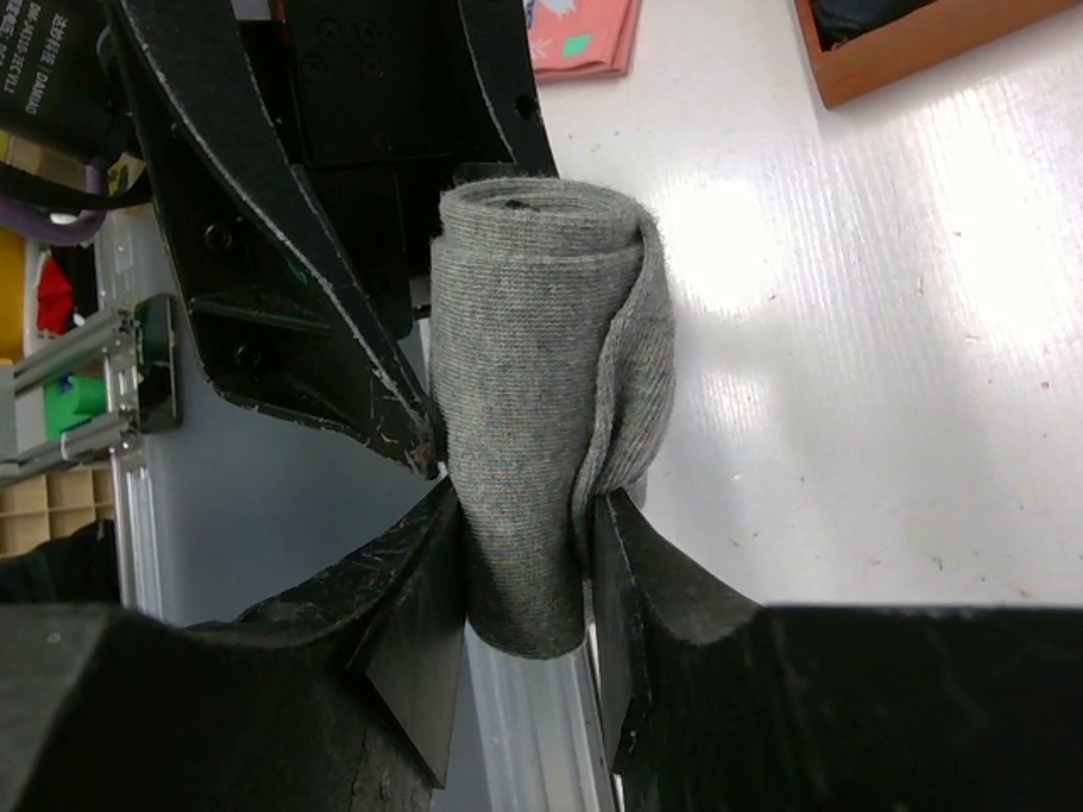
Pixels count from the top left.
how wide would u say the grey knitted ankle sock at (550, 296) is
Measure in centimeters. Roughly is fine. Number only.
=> 4
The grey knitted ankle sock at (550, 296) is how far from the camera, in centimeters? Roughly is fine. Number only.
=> 11
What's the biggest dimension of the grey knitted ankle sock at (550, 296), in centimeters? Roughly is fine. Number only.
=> 9
